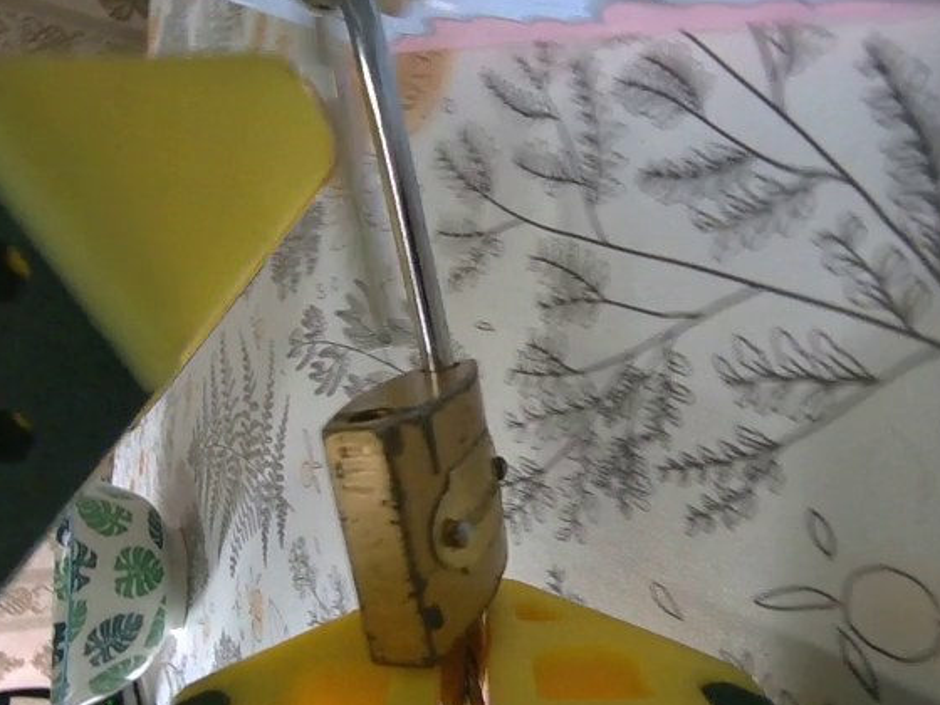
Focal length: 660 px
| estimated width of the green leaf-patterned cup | 59 mm |
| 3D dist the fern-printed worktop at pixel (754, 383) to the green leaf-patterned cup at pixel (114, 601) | 298 mm |
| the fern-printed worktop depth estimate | 78 mm |
